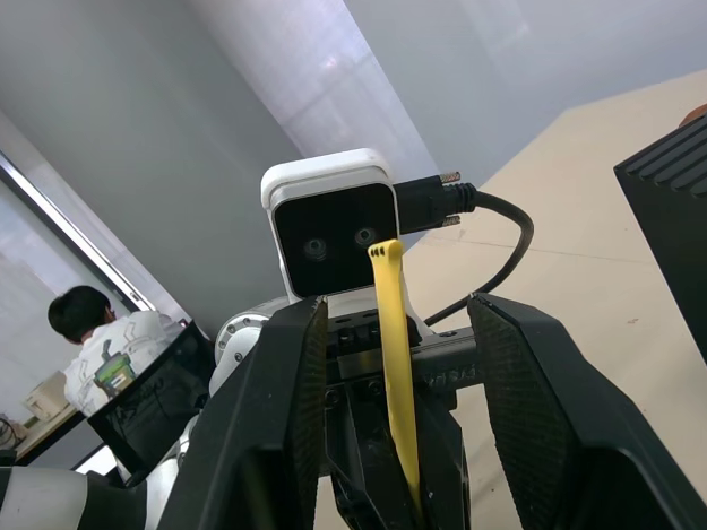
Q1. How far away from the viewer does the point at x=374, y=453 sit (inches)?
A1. Roughly 4.1 in from the viewpoint.

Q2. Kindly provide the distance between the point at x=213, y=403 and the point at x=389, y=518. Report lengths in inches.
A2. I'd say 1.9 in.

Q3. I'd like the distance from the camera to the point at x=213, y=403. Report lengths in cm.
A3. The camera is 6.4 cm from the point at x=213, y=403.

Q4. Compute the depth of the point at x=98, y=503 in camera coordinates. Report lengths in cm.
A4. Around 29.4 cm.

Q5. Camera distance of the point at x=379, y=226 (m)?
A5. I'd estimate 0.150 m.

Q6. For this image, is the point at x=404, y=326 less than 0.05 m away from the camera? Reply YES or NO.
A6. NO

